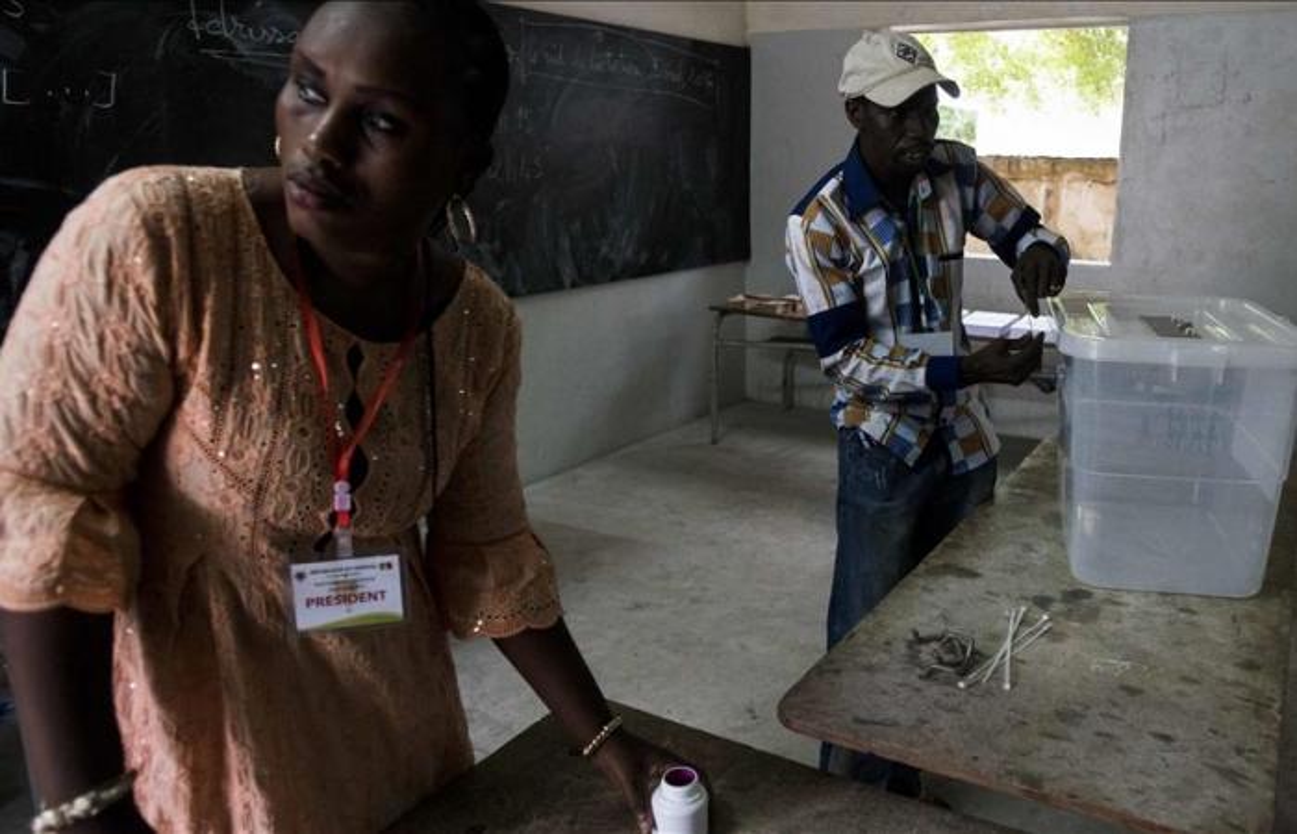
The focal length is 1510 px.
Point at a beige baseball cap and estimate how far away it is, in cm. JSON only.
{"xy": [890, 69], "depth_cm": 309.3}
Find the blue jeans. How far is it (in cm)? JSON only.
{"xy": [890, 551], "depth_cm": 323.0}
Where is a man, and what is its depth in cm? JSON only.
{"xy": [908, 327], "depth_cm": 315.8}
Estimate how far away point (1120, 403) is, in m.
2.543
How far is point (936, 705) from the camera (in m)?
2.333
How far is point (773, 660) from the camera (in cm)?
421.6
